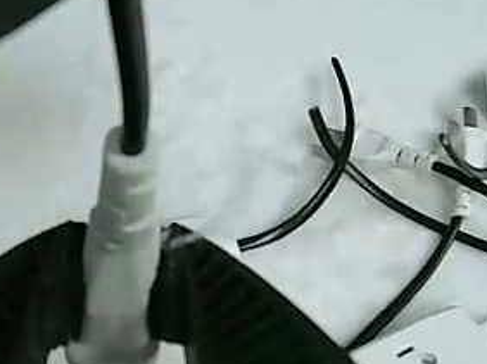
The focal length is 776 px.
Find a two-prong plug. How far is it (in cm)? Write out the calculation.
Location: (120, 205)
Endpoints: (84, 252), (157, 264)
Size in pixels = √((157 − 84)² + (264 − 252)²) = 74 px
True size ≈ 1.1 cm
Distance = focal length × true size / size in pixels = 776 × 1.1 / 74 = 11.5 cm
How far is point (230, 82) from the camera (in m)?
0.391
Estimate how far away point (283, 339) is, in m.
0.100
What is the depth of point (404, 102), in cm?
37.3
